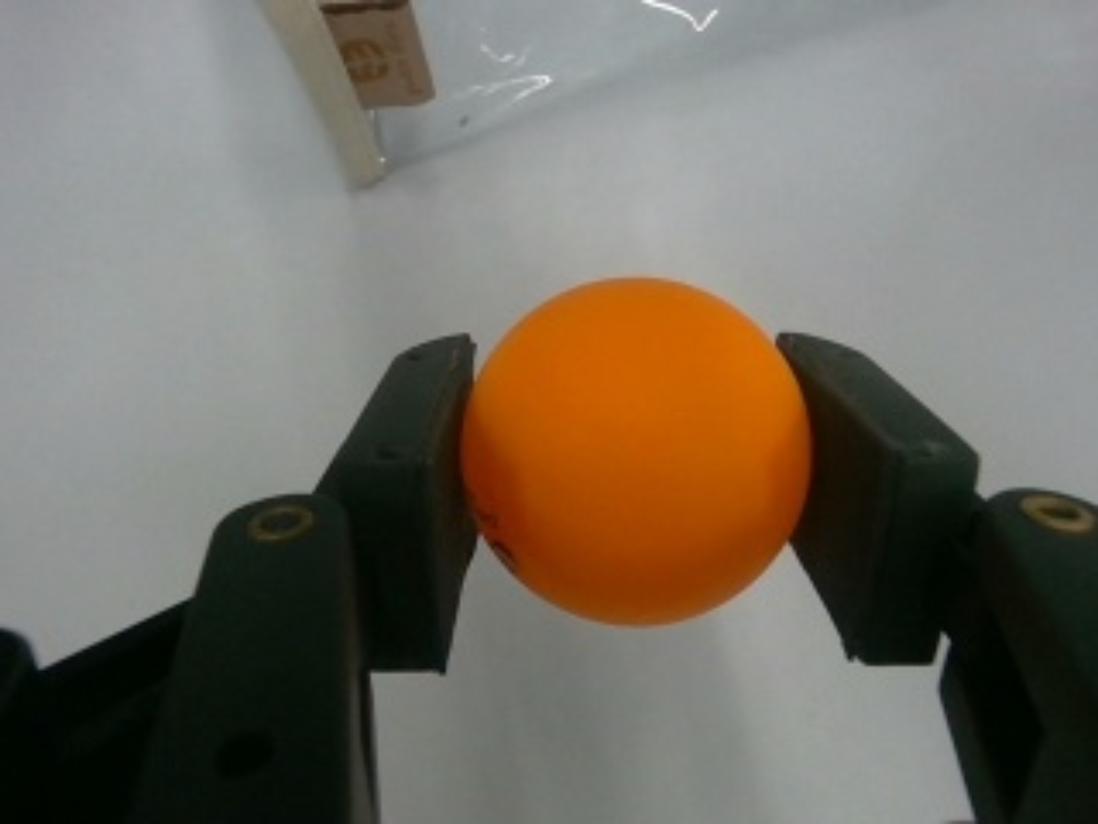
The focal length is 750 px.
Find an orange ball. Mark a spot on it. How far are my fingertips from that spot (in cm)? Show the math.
Where the fingertips would meet: at (630, 455), depth: about 11.2 cm
Orange ball: at (636, 430), depth: about 8.4 cm
Forward = object depth - fingertip depth = 8.4 - 11.2 = -2.8 cm
Right of the fingertips: about -0.2 cm
Down from the fingertips: about -0.4 cm
Total distance = sqrt(forward^2 + right^2 + down^2) = sqrt((-2.8)^2 + (-0.2)^2 + (-0.4)^2) = 2.8 cm
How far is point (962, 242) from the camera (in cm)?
18.3
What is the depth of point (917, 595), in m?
0.08
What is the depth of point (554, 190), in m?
0.20
